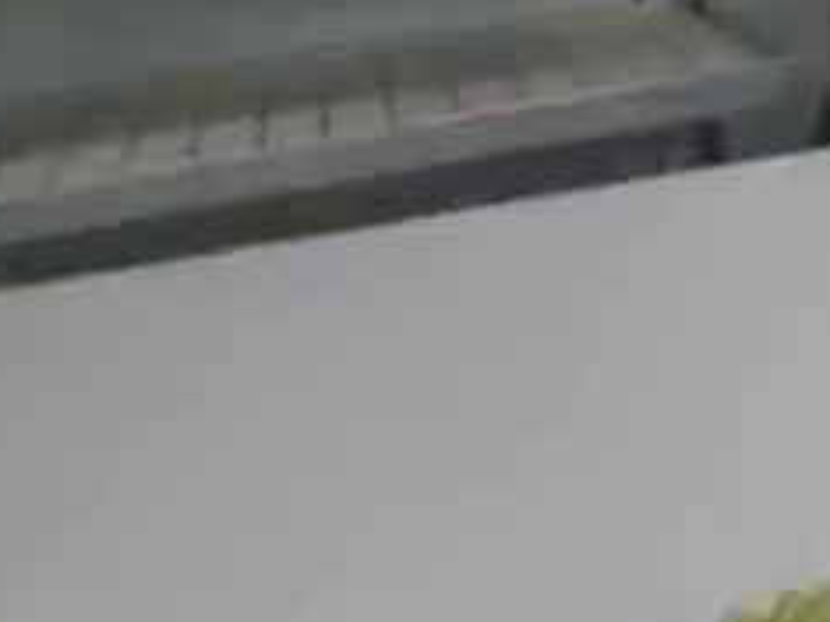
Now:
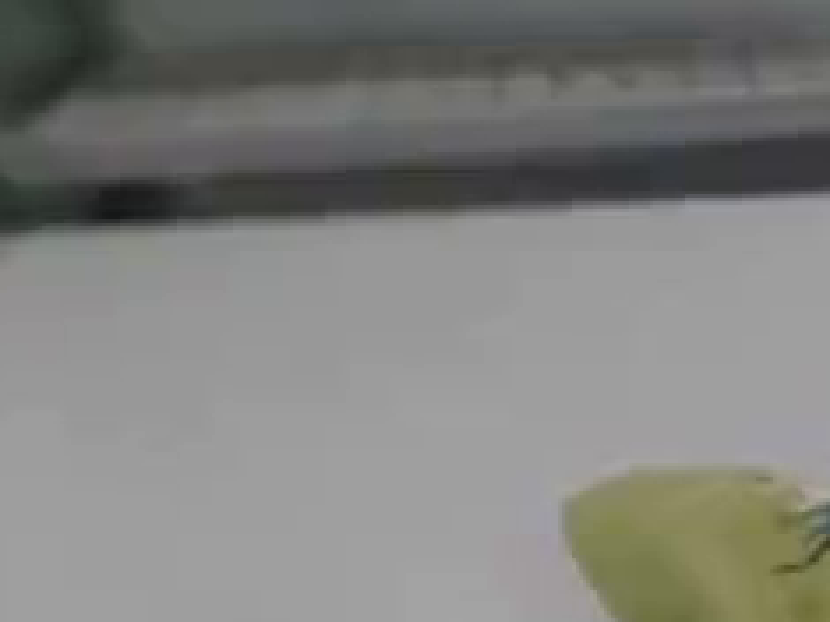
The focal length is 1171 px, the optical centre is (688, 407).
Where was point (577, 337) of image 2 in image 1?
[279, 371]
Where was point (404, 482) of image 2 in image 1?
[79, 541]
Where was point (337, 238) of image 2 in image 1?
[44, 304]
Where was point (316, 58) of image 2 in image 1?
[68, 124]
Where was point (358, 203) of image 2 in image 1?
[143, 266]
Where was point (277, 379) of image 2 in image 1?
out of view
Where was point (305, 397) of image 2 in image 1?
out of view
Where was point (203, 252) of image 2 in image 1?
out of view
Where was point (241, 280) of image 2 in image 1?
out of view
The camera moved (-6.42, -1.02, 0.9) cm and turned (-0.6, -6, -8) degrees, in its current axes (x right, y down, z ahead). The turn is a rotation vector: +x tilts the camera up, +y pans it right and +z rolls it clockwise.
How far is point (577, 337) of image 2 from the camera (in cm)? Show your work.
In image 1: (279, 371)
Lens distortion: small
With the camera's turn undone = (279, 371) rotated by (0.6, 6, 8) degrees = (421, 313)
Parallax in x = 421 - 577 = -156 px
Pixels from centre = 421 - 688 = -267 px
Depth = (focal length * move right - pixels from centre * move ahead) / parallax = (1171 * (-6.42) - (-267) * 0.9) / (-156) = (-7517.82 - (-240.3)) / (-156) = -7277.52 / (-156) = 46.7 cm
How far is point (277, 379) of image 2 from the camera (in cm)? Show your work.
In image 1: out of view, so can't triangulate
Depth ~ 43.2 cm
